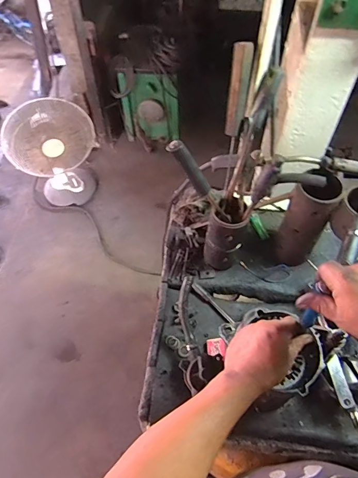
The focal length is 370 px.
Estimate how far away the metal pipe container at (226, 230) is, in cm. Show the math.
Endpoints: (232, 198), (219, 270)
Physical span ≈ 16.1 cm
Span in pixels = √((232 − 219)² + (270 − 198)²) = 73 px
Distance from the camera = focal length × physical span / span in pixels = 370 × 16.1 / 73 = 81.6 cm
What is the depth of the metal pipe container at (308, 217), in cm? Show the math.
Endpoints: (330, 172), (278, 262)
Physical span ≈ 22.9 cm
Span in pixels = √((330 − 278)² + (262 − 172)²) = 104 px
Distance from the camera = focal length × physical span / span in pixels = 370 × 22.9 / 104 = 81.5 cm
